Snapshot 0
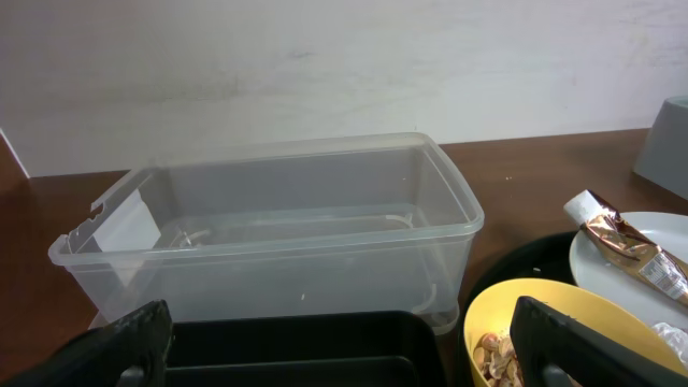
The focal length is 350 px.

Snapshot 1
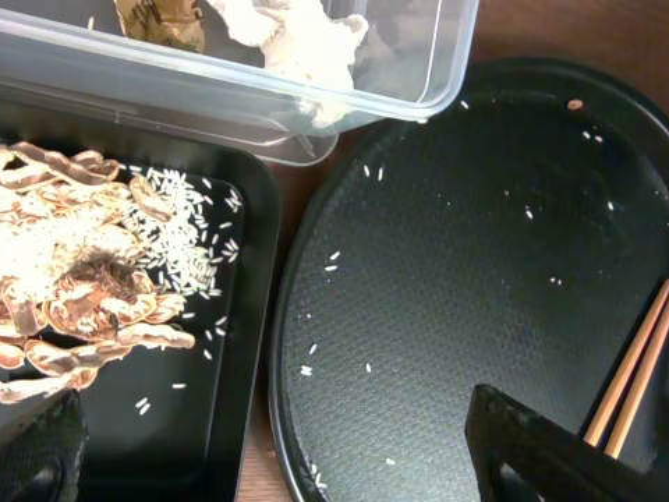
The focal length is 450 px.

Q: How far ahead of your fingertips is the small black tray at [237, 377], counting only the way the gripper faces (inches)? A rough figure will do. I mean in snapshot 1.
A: approximately 5 inches
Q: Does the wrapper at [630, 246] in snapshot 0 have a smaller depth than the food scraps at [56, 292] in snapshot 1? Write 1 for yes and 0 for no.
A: 0
